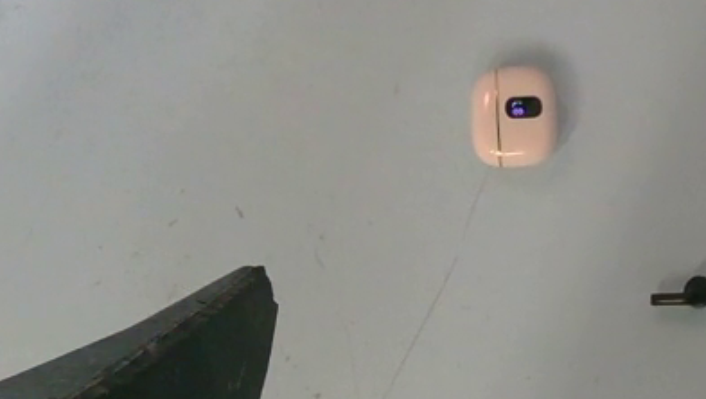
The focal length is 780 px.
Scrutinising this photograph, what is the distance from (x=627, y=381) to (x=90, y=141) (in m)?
0.33

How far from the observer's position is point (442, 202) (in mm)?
408

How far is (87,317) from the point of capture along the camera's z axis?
0.44 meters

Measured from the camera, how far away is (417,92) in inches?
16.91

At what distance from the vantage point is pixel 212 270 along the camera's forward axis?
1.418 feet

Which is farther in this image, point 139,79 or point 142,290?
point 139,79

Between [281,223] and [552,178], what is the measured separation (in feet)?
0.48

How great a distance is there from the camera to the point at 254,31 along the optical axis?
18.43 inches

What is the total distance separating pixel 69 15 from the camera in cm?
50.5

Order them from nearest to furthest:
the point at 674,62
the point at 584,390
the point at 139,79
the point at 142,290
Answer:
the point at 584,390 → the point at 674,62 → the point at 142,290 → the point at 139,79

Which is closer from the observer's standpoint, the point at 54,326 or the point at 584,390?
the point at 584,390

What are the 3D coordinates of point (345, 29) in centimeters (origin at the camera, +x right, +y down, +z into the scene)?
(-0.3, -9.8, 45.3)

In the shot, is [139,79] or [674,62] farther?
[139,79]

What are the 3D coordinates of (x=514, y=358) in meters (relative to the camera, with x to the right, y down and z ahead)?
(0.080, 0.079, 0.376)

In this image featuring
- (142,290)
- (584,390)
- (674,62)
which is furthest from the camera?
(142,290)

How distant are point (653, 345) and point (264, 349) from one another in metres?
0.27

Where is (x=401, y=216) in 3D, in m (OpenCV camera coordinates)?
(0.027, 0.009, 0.412)

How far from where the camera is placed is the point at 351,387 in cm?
39.5

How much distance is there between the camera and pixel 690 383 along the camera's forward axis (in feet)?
1.14

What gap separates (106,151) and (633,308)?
305 mm

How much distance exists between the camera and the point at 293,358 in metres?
0.41

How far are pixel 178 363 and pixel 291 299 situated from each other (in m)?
0.31

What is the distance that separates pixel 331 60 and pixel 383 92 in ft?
0.12
